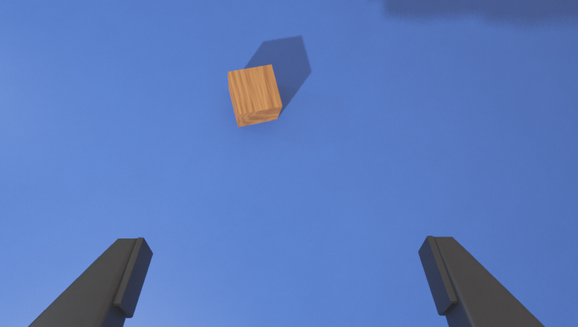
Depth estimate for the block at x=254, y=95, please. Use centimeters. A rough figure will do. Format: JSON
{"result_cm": 30}

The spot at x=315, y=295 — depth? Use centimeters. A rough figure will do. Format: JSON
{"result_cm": 32}

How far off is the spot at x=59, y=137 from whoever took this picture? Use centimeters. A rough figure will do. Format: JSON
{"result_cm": 30}

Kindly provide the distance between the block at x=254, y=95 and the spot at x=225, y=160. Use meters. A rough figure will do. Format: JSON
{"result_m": 0.07}

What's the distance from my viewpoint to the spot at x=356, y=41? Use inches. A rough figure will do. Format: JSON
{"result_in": 15}

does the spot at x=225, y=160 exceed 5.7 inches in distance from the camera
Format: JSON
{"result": true}

